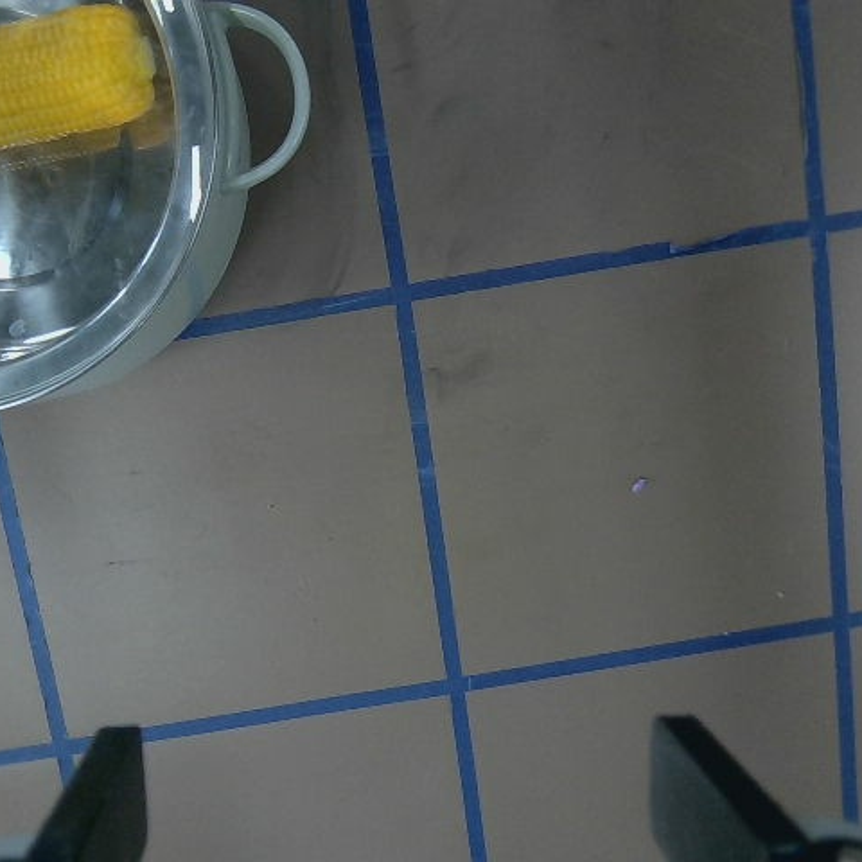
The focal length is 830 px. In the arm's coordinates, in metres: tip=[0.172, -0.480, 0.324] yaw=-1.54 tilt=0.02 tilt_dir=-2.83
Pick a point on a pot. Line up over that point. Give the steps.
Pot: pixel (209, 268)
Where the gripper would land: (349, 470)
Offset right in the image ≈ -0.070 m
Offset up in the image ≈ 0.111 m
Image right, in the arm's axes = (cos(yaw), sin(yaw)) = (cos(-1.54), sin(-1.54)) = (0.031, -1.000)
Image up, in the arm's axes = (-sin(yaw), cos(yaw)) = (1.000, 0.031)
Move = offset right × image right + offset up × image up = -0.070 × (0.031, -1.000) + 0.111 × (1.000, 0.031) = (0.109, 0.073) m
Goal = tip + move = (0.172, -0.480) + (0.109, 0.073) = (0.281, -0.407) m
Length of the move = √(0.109² + 0.073²) = 0.131 m
Lined up to begin with (within 0.02 m)? 0.131 ≥ 0.02, so no
